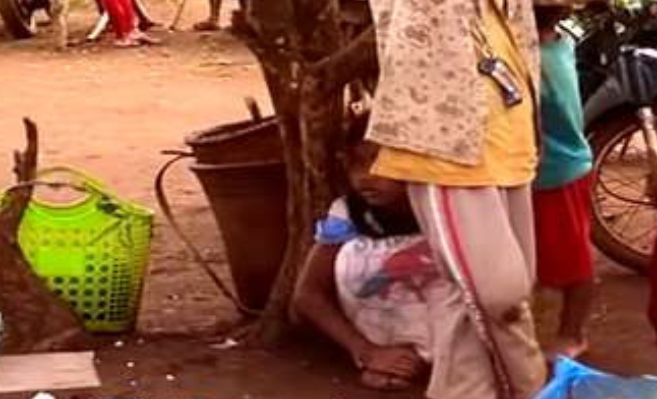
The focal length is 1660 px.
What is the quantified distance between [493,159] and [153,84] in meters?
8.23

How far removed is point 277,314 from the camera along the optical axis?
5732 millimetres

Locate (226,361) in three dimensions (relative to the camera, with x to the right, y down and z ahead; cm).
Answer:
(-35, 55, 564)

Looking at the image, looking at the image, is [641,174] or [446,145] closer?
[446,145]

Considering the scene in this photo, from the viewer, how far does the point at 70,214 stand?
5744 millimetres

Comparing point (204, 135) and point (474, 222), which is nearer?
point (474, 222)

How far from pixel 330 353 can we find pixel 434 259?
82cm

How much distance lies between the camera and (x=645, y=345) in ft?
19.5

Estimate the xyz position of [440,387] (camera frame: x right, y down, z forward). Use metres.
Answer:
(0.32, 0.53, 4.73)

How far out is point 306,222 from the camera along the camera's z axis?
558cm

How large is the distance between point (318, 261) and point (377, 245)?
27cm

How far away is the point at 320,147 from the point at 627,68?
5.77 ft

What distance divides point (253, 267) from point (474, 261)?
1745 millimetres

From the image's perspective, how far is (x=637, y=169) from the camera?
702cm

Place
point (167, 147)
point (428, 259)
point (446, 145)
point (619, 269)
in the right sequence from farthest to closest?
point (167, 147)
point (619, 269)
point (428, 259)
point (446, 145)

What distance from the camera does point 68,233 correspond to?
5729mm

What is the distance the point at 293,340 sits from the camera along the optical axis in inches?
226

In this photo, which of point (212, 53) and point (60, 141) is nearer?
point (60, 141)

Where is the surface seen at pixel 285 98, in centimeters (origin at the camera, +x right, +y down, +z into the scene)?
(-14, -33, 552)

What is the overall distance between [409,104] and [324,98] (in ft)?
3.47

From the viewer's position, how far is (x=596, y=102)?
679 centimetres

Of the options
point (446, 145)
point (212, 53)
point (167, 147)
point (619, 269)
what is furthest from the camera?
point (212, 53)

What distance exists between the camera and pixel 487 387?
4.69 meters
